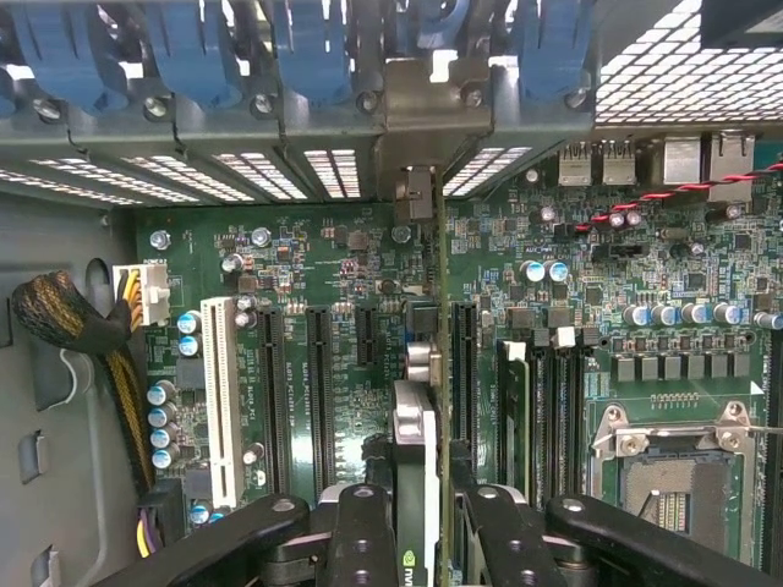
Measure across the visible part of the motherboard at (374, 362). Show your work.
Physical size: about 27.4 cm
Edges: (147, 356), (768, 373)
Size in pixels = sqrt((768 - 147)^2 + (373 - 356)^2) = 621 px
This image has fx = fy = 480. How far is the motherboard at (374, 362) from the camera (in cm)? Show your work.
Distance = focal length * physical size / size in pixels = 480 * 27.4 / 621 = 21.2 cm
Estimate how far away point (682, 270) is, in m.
0.209
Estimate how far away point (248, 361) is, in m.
0.205
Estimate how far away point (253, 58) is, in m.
0.089
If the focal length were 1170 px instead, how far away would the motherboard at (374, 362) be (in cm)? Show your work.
Distance = focal length * physical size / size in pixels = 1170 * 27.4 / 621 = 51.6 cm
